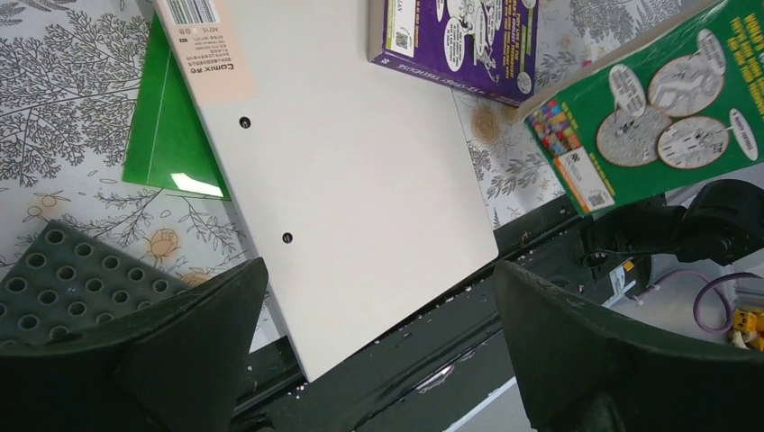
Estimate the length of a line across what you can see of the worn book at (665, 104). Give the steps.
Real size ~ 13.0 cm
Endpoints: (629, 42), (707, 178)
Apparent size = sqrt((707 - 629)**2 + (178 - 42)**2) = 157 px
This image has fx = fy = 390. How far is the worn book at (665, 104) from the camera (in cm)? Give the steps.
Distance = focal length * real size / apparent size = 390 * 13.0 / 157 = 32.3 cm
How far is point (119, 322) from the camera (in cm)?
8.6
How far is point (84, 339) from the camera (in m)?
0.07
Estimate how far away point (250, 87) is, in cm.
26.9
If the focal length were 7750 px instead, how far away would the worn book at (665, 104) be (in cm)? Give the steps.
Distance = focal length * real size / apparent size = 7750 * 13.0 / 157 = 641.7 cm
